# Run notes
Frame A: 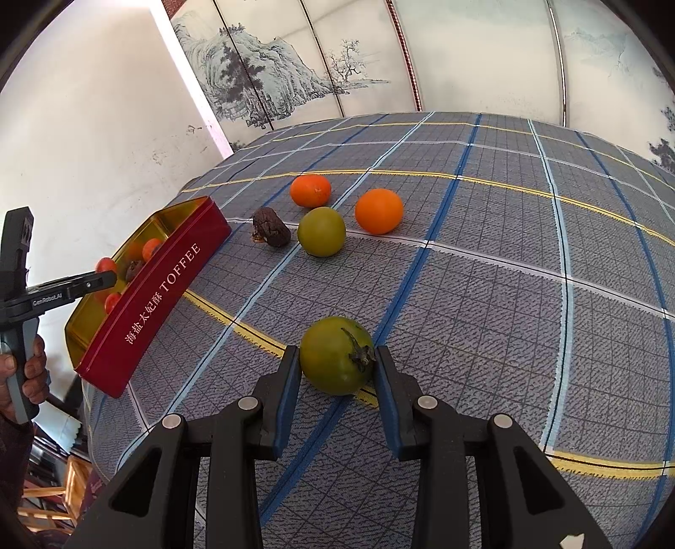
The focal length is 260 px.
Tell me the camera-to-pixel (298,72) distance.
942 millimeters
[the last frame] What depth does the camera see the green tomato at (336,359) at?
103 millimeters
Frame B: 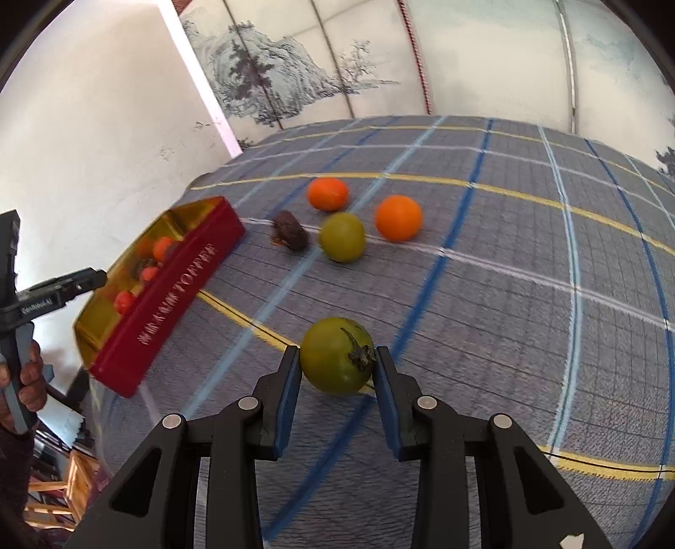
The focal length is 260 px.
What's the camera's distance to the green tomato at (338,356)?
103 millimeters
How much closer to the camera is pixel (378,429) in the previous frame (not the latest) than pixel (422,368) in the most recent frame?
22 millimeters
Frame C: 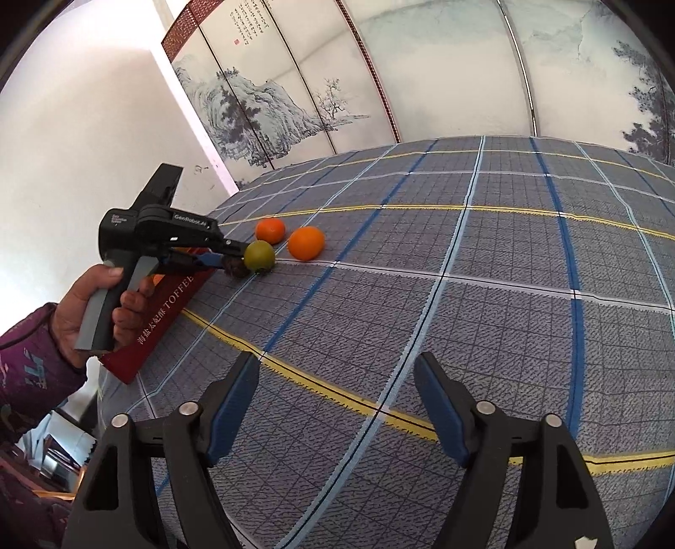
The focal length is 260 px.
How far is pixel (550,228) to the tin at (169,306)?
442 millimeters
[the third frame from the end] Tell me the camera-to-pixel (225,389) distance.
144 millimeters
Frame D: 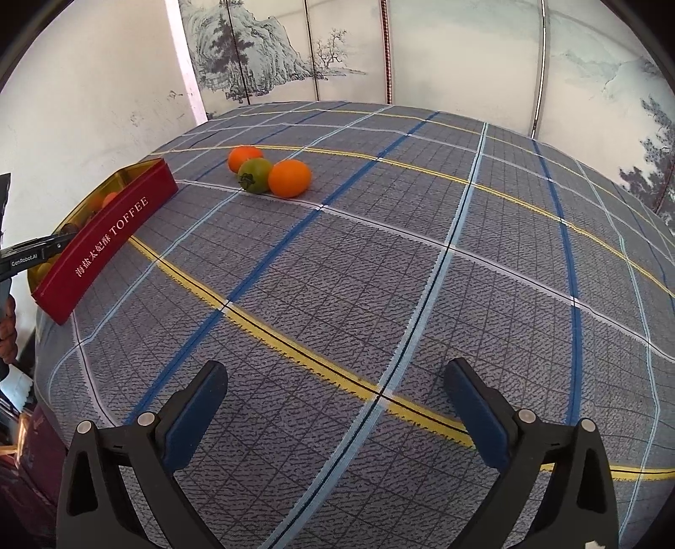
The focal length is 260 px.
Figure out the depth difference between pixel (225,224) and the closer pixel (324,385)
91 millimeters
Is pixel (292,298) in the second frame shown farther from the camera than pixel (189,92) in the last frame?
no
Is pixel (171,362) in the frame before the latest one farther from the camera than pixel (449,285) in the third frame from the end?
yes
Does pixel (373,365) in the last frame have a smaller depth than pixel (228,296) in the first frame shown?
yes
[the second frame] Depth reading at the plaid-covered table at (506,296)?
138 millimeters
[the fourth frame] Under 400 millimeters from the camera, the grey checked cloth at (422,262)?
yes
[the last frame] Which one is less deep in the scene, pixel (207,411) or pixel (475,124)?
pixel (207,411)
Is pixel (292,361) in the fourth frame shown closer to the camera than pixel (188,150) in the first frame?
yes
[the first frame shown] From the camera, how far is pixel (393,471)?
91 millimeters
